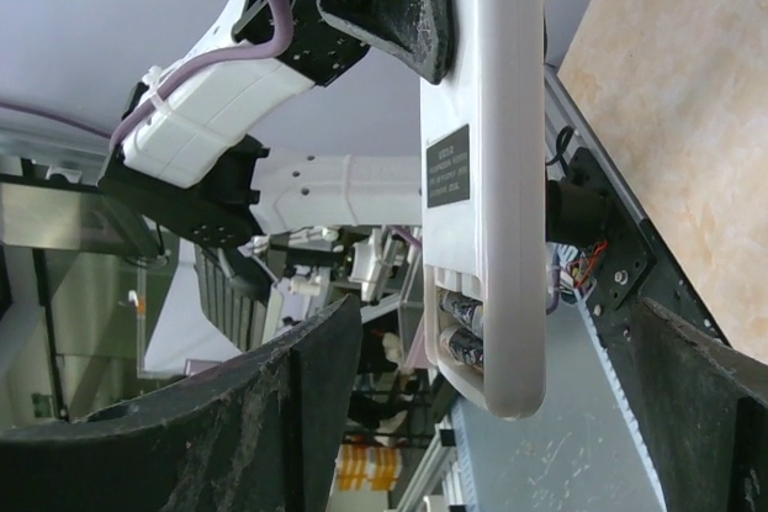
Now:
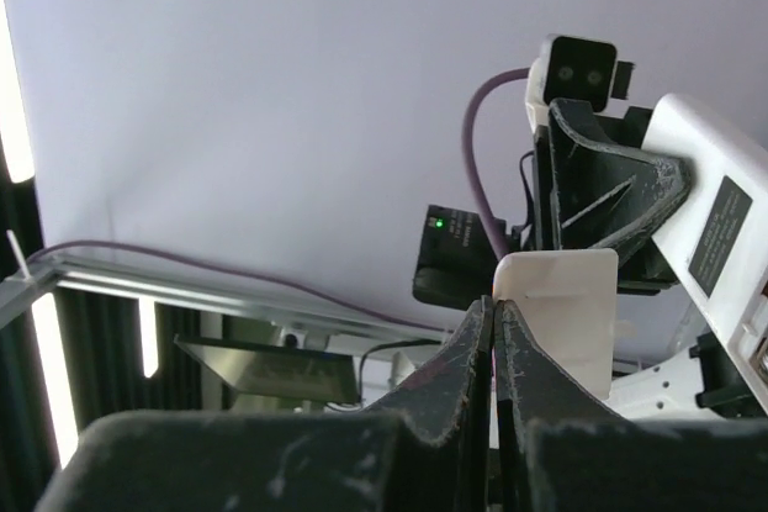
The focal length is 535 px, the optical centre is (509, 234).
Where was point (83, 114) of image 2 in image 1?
out of view
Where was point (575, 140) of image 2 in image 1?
moved
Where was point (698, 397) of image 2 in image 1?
hidden
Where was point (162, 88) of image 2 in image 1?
out of view
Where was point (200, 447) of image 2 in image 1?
on the gripper
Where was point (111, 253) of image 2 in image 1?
out of view
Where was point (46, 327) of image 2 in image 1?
out of view
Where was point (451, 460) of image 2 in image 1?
on the gripper
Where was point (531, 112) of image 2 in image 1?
out of view
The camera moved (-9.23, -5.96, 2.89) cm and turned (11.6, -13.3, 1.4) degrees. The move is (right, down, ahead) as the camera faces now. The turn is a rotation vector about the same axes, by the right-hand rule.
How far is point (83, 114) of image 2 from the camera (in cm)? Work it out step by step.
Same point in image 1: out of view, so can't triangulate
Estimated depth ≈ 65.4 cm
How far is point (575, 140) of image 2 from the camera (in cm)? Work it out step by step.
Same point in image 1: it moved, so can't triangulate
Estimated depth ≈ 25.6 cm
